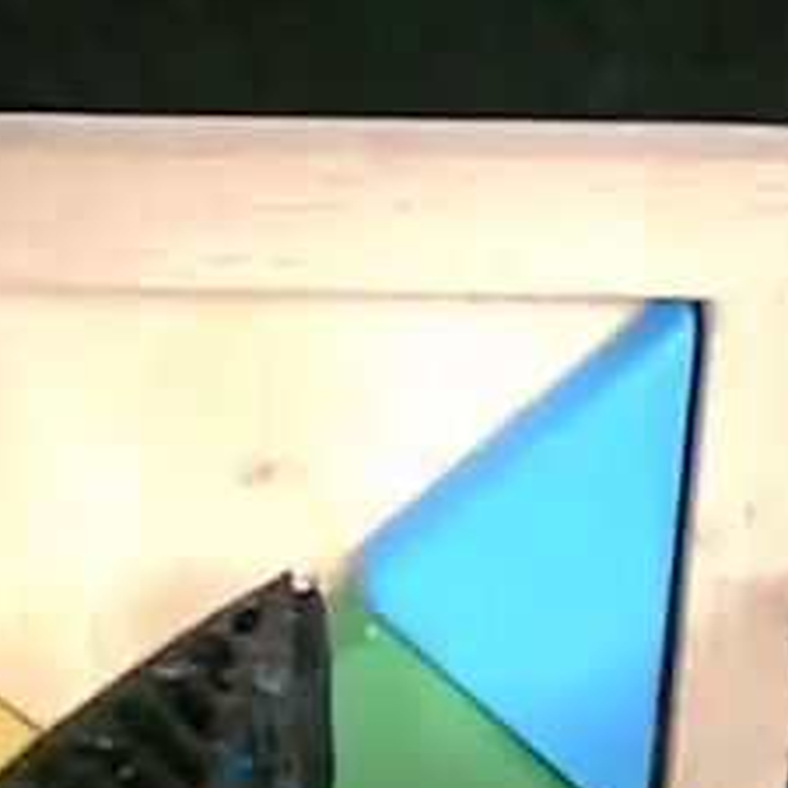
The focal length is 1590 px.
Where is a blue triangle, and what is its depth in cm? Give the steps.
Pixel: (527, 576)
Edges: (374, 536), (674, 569)
Span in pixels = √((674 − 374)² + (569 − 536)²) = 302 px
Real span ≈ 2.6 cm
Distance = focal length × real span ÷ span in pixels = 1590 × 2.6 ÷ 302 = 13.7 cm
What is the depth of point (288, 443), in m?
0.135
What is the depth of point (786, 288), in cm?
12.6
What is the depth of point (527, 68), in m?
0.121
